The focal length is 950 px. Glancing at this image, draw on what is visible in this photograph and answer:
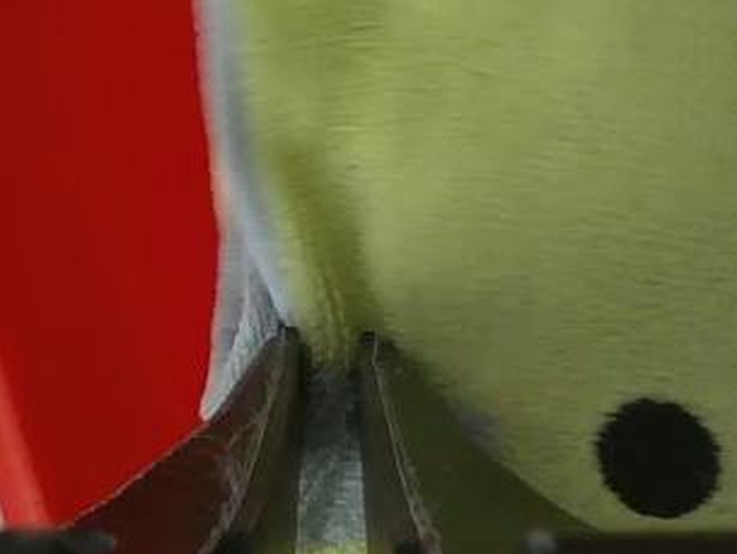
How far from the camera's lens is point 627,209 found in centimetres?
13.3

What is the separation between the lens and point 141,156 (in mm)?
172

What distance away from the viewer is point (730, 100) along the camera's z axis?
0.128m

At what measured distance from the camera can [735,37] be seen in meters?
0.126

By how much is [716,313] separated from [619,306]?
1.3 centimetres

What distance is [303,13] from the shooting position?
141 millimetres

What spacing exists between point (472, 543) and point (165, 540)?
0.024 meters

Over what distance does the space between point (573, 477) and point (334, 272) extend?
4.5cm

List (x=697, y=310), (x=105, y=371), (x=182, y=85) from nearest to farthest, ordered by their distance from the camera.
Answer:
(x=697, y=310)
(x=105, y=371)
(x=182, y=85)

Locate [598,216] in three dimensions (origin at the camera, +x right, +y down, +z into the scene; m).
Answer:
(0.032, -0.009, 0.134)

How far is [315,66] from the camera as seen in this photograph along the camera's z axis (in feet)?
0.468

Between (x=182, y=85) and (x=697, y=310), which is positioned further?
(x=182, y=85)

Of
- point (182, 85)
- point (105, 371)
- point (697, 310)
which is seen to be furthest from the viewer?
point (182, 85)

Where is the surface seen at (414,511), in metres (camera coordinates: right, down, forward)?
(0.004, 0.021, 0.084)

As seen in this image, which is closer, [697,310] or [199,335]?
[697,310]

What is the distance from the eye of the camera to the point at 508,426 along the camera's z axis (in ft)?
0.453

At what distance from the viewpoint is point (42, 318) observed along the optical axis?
14.9 cm

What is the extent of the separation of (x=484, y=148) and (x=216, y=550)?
0.270 ft

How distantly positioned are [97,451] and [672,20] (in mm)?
109

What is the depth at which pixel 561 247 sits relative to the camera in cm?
13.6

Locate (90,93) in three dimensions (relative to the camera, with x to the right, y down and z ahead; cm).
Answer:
(-5.0, -3.3, 16.6)

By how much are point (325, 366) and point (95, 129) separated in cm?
6.3

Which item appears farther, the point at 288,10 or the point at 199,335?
the point at 199,335
